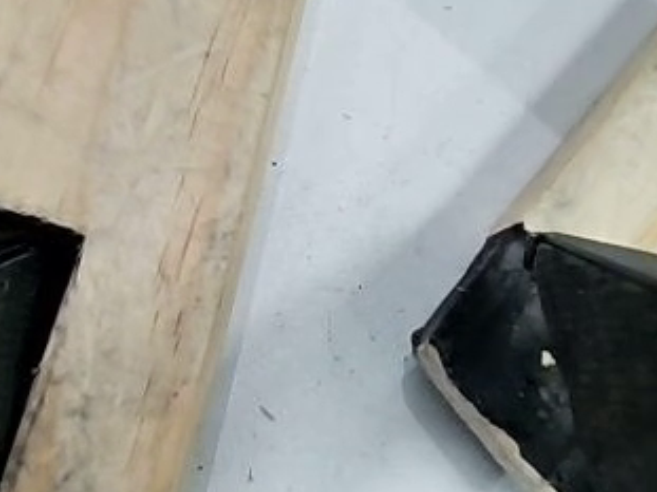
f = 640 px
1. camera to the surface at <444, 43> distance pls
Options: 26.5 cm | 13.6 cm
13.6 cm
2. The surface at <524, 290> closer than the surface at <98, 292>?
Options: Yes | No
No
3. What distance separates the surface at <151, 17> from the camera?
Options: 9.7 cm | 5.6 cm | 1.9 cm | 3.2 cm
9.7 cm
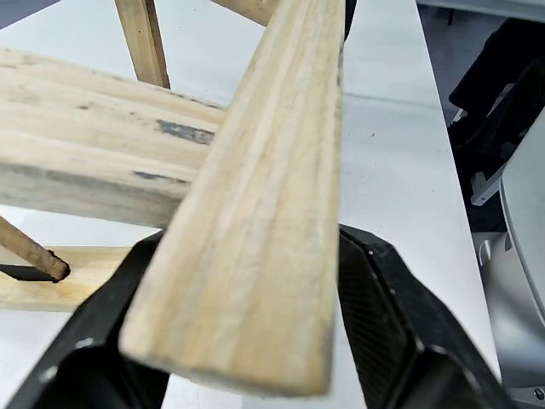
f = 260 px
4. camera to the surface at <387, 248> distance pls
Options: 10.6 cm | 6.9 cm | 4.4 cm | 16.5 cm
6.9 cm
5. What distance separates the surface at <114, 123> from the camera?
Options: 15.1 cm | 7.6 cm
7.6 cm
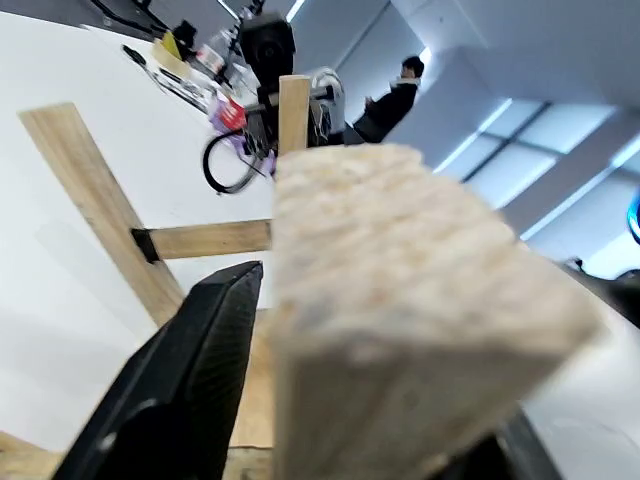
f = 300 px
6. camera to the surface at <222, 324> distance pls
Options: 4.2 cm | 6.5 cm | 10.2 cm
6.5 cm
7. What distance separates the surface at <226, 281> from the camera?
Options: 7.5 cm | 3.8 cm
7.5 cm
